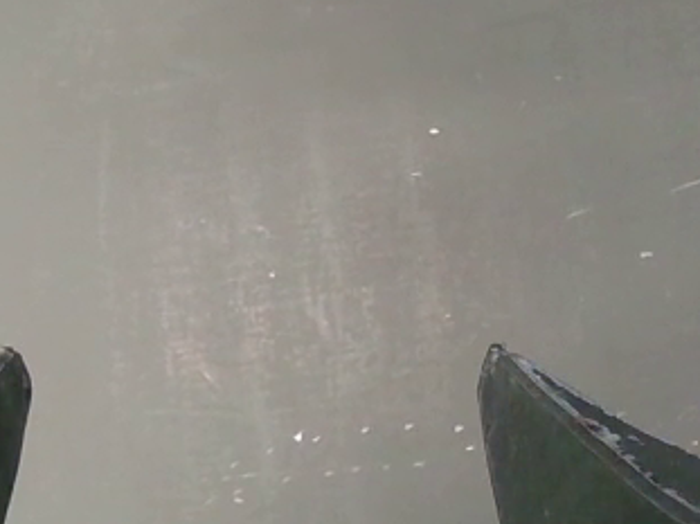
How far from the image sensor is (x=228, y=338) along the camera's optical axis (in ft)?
0.986

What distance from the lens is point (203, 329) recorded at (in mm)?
302

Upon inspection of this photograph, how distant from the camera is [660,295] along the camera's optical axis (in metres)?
0.282

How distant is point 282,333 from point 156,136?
3.41 inches

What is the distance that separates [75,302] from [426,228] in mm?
127

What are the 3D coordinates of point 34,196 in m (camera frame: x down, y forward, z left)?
(-0.024, 0.320, 0.118)

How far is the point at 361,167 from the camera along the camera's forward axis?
30.3 cm

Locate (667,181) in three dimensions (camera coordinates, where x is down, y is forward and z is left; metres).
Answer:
(-0.026, 0.287, -0.100)

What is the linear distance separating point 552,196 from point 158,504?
166mm

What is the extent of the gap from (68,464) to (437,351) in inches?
5.27

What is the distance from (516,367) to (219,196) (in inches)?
7.48

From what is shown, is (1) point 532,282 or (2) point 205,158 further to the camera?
(2) point 205,158

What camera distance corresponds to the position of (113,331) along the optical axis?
30.7cm

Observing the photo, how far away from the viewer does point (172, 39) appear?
32.2 cm

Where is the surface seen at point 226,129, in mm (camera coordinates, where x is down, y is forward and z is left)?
(-47, 313, 45)

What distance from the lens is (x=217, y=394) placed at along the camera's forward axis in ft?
0.978

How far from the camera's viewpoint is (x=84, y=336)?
30.8 cm

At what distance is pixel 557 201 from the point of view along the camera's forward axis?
0.291m

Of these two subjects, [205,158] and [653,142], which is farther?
[205,158]

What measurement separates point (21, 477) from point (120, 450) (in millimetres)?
39
